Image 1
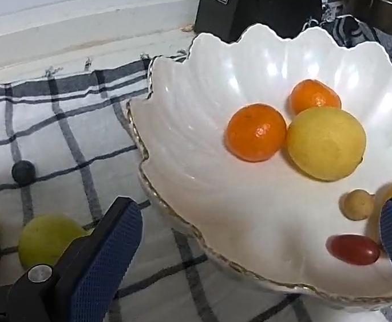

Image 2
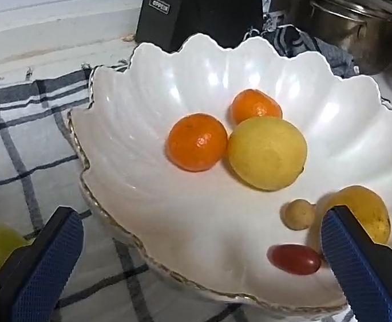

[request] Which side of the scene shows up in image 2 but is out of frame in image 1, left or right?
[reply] Right.
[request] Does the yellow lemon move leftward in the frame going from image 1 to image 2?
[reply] Yes.
